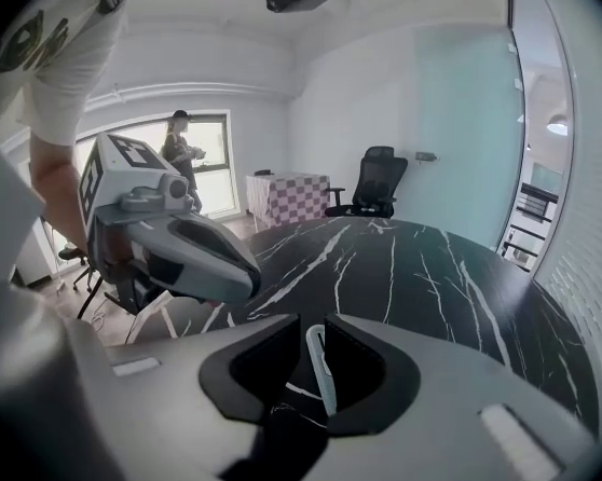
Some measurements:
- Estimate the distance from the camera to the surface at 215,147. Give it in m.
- About 2.45 m
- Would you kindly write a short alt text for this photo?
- Wide-angle gripper view of a black marble-patterned table in a bright, white-walled office room.
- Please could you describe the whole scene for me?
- A gripper's camera looks across a dark table with white veining, while a person's arm and another grey handheld device with black-and-white markers appear on the left. Behind the table are a black office chair, a table draped in a checkered cloth, and a person in a dark cap standing by the windows. The room has white walls, with a pale green panel on the right.
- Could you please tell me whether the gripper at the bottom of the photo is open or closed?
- The gripper looks partly open, with a narrow gap between its black jaws where a slim, light-coloured object can be seen.
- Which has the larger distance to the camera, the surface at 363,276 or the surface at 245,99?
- The surface at 245,99
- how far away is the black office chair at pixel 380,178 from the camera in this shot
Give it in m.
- About 1.48 m
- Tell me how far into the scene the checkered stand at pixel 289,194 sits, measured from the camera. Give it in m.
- About 1.41 m
